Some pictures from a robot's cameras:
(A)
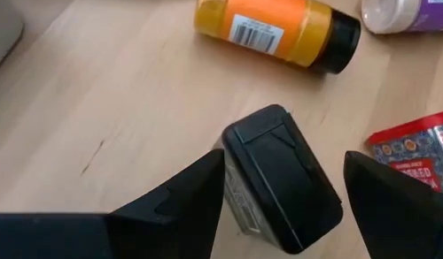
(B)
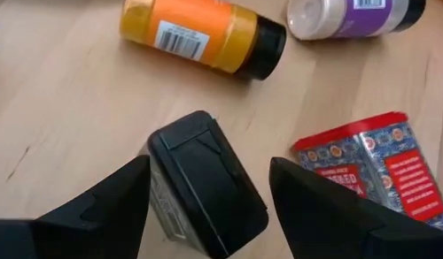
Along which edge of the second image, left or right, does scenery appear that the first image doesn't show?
right

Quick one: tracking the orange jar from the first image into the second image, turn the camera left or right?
left

